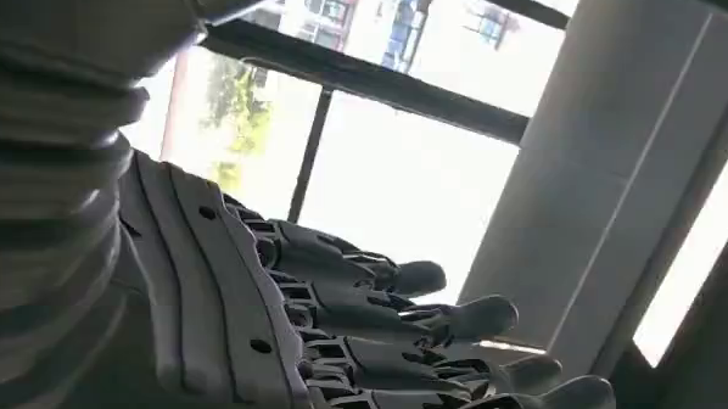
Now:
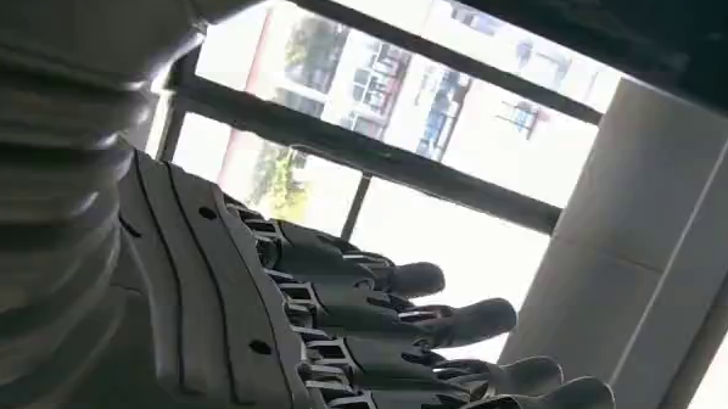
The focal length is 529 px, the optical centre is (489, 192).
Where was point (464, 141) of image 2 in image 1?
[431, 54]
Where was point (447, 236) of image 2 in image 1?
[414, 153]
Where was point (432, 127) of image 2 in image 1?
[397, 39]
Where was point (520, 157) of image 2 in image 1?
[489, 69]
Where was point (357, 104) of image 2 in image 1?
[315, 15]
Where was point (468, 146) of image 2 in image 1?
[435, 60]
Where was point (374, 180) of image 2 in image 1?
[336, 94]
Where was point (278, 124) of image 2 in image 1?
[230, 37]
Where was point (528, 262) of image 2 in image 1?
[497, 175]
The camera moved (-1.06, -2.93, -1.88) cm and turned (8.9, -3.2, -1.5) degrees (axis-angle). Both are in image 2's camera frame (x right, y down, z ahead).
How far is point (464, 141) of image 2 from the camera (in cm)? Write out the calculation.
Same point in image 1: (431, 54)
Lens distortion: small
Corrected for the turn = (431, 54) rotated by (-8.9, 3.2, 1.5) degrees = (464, 138)
Shift in y = 138 − 141 = -3 px, too small to triangulate
Depth ≈ 323.2 cm
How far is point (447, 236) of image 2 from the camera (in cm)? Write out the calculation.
Same point in image 1: (414, 153)
Lens distortion: small
Corrected for the turn = (414, 153) rotated by (-8.9, 3.2, 1.5) degrees = (444, 234)
Shift in x = 444 − 447 = -3 px, too small to triangulate
Depth ≈ 322.1 cm
